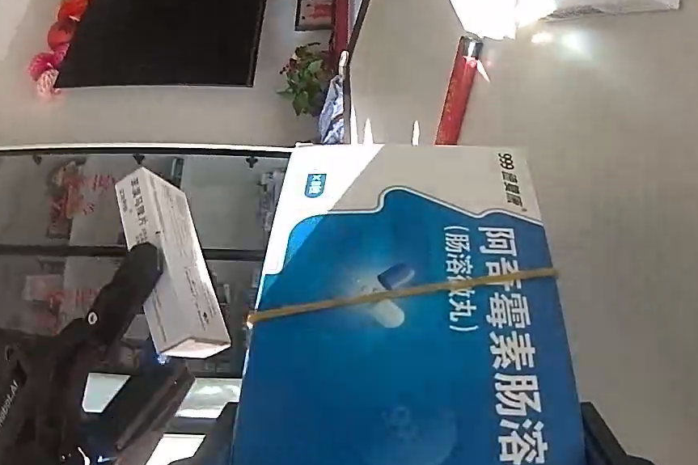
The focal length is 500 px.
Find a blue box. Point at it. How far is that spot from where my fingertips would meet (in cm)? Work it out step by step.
Where the fingertips would meet: pixel (413, 412), depth ~ 12.9 cm
Blue box: pixel (412, 396), depth ~ 10.6 cm
Ahead = object depth - fingertip depth = 10.6 - 12.9 = -2.3 cm
Right of the fingertips ~ -0.1 cm
Down from the fingertips ~ -1.0 cm
Distance = sqrt(ahead**2 + right**2 + down**2) = sqrt((-2.3)**2 + (-0.1)**2 + (-1.0)**2) = 2.5 cm
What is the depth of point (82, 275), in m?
1.561
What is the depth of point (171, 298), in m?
0.184
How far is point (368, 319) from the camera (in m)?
0.118
